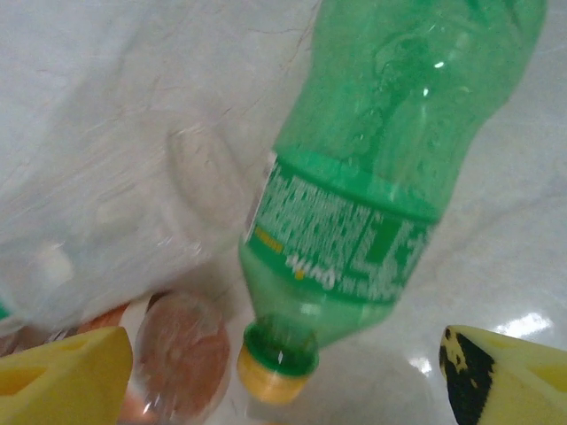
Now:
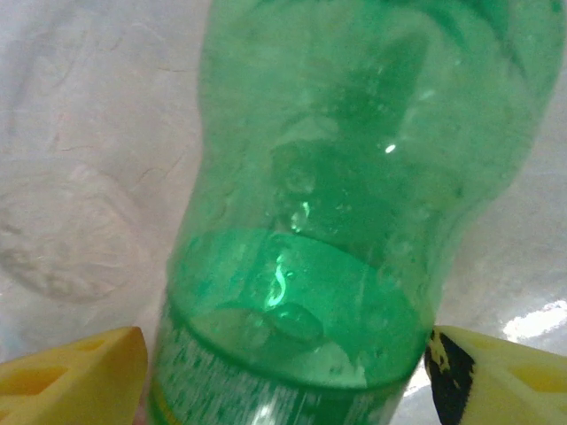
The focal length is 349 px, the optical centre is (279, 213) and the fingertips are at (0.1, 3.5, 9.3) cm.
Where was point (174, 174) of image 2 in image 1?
[251, 112]
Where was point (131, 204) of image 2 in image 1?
[213, 135]
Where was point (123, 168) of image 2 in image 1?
[210, 106]
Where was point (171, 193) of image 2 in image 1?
[248, 126]
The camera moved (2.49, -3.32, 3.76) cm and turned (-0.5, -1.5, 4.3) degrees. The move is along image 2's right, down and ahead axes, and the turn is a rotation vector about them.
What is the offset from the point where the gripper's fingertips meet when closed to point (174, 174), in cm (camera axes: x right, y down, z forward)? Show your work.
Same point in image 1: (251, 112)
Lens distortion: small
With the camera's turn undone = (251, 112) rotated by (0.5, 1.5, -4.3) degrees = (253, 111)
Disparity in x = 253 − 174 = 79 px
Pixels from centre = 253 − 279 = -26 px
Depth = (focal length × move right − pixels from centre × move ahead) ÷ disparity = (349 × 2.49 − (-26) × 3.76) ÷ 79 = (869.01 − (-97.76)) ÷ 79 = 966.77 ÷ 79 = 12.2 cm
Right of the camera = (x − centre x) × depth ÷ focal length = (174 − 279) × 12.2 ÷ 349 = -3.7 cm
Down from the camera = (y − centre y) × depth ÷ focal length = (174 − 213) × 12.2 ÷ 349 = -1.4 cm
Offset = (right, down, depth) − fingertips = (-3.7, -1.4, 12.2) − (0.1, 3.5, 9.3) = (-3.8, -4.9, 2.9) cm
Is that point where the fingertips would close? no
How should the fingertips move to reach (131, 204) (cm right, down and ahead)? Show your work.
Same point in image 1: (213, 135)
Lens distortion: small
With the camera's turn undone = (213, 135) rotated by (0.5, 1.5, -4.3) degrees = (217, 137)
Disparity in x = 217 − 131 = 86 px
Pixels from centre = 217 − 279 = -62 px
Depth = (focal length × move right − pixels from centre × move ahead) ÷ disparity = (349 × 2.49 − (-62) × 3.76) ÷ 86 = (869.01 − (-233.12)) ÷ 86 = 1102.13 ÷ 86 = 12.8 cm
Right of the camera = (x − centre x) × depth ÷ focal length = (131 − 279) × 12.8 ÷ 349 = -5.4 cm
Down from the camera = (y − centre y) × depth ÷ focal length = (204 − 213) × 12.8 ÷ 349 = -0.3 cm
Offset = (right, down, depth) − fingertips = (-5.4, -0.3, 12.8) − (0.1, 3.5, 9.3) = (-5.5, -3.8, 3.5) cm
Is that point where the fingertips would close? no
